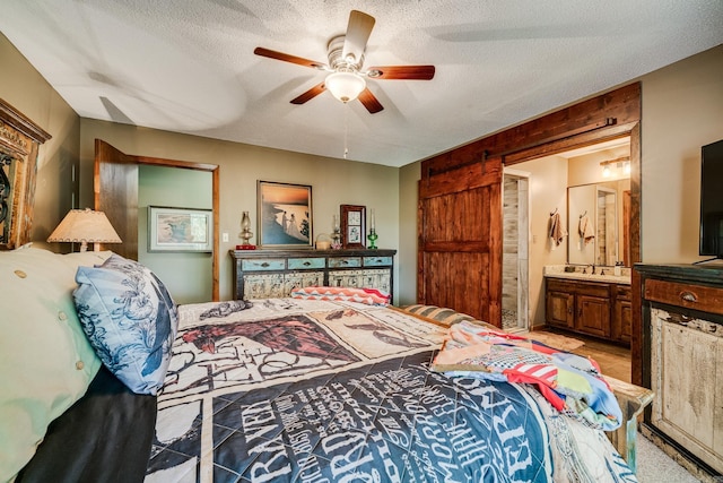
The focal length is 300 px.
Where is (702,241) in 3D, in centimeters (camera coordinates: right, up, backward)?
(207, 0, -180)

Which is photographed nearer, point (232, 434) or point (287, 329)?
point (232, 434)

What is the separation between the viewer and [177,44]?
1.88 m

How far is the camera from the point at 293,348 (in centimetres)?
125

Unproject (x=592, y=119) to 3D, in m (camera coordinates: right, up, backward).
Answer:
(1.98, 1.04, -2.53)

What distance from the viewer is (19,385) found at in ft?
1.79

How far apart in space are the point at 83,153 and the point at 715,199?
5095 millimetres

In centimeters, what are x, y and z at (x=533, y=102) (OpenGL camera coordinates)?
(156, 126, -268)

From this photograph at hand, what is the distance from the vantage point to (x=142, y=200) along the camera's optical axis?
4160 millimetres

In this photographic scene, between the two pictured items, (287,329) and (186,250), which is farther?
(186,250)

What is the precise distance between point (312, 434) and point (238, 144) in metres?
3.77

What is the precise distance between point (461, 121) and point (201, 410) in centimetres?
321

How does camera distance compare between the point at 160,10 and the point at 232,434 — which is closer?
the point at 232,434

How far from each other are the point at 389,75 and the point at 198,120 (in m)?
2.24

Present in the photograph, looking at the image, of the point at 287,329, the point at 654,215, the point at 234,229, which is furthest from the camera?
the point at 234,229

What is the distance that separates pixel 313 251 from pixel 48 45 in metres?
2.77

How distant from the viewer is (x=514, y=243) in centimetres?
436

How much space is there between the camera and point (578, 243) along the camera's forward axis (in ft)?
14.1

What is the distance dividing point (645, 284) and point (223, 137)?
4168 mm

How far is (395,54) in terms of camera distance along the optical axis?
77.9 inches

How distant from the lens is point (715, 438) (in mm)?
1485

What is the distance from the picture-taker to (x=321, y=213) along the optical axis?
4.32m

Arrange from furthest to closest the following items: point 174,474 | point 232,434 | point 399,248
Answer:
1. point 399,248
2. point 232,434
3. point 174,474
